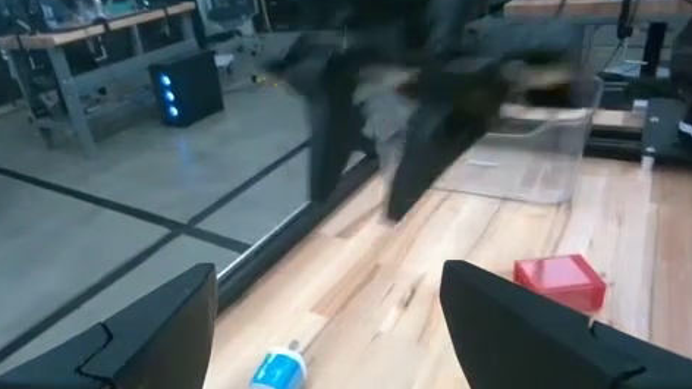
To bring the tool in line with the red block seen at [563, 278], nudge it right.
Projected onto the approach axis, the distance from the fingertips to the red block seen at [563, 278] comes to 25.1 cm.
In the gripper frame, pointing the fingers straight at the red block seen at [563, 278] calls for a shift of 21.5 cm right and 13.9 cm down.
